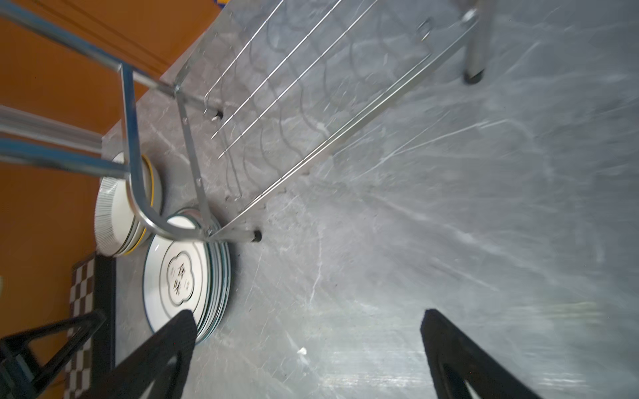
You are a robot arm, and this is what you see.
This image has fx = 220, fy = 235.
Find the distance between the spot at pixel <190, 302> and the spot at pixel <369, 264>. Give it in cm.
28.0
which one closer to camera, the spot at pixel <230, 94> or the spot at pixel <53, 130>?
spot at pixel <230, 94>
Which object lies further away from the lens, the spot at pixel <370, 66> or the spot at pixel <63, 194>?
spot at pixel <63, 194>
